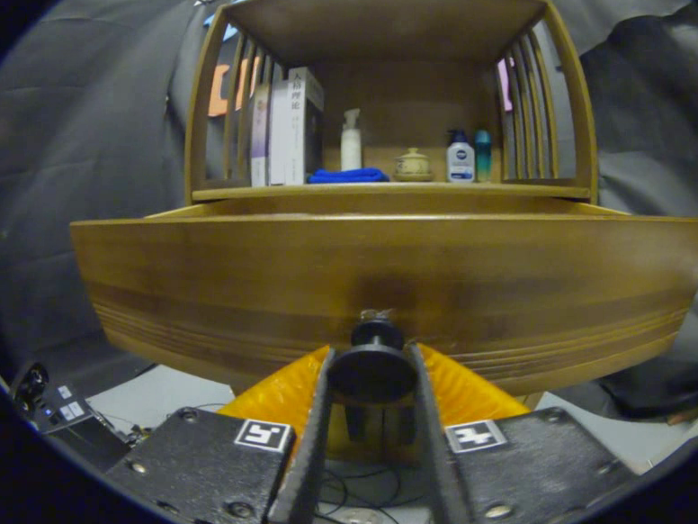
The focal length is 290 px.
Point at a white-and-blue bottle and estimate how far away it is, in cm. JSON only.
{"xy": [460, 158], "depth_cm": 59.6}
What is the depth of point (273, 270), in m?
0.140
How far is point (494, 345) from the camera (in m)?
0.141
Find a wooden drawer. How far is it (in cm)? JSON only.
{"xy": [390, 283], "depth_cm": 13.9}
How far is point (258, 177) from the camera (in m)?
0.499
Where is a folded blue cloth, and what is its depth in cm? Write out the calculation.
Location: (348, 176)
Edge pixels: (309, 177), (385, 174)
Size in pixels = √((385 - 309)² + (177 - 174)²) = 76 px
True size ≈ 13.8 cm
Distance = focal length × true size / size in pixels = 290 × 13.8 / 76 = 52.7 cm
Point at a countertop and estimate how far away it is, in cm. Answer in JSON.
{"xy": [390, 192], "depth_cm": 32.0}
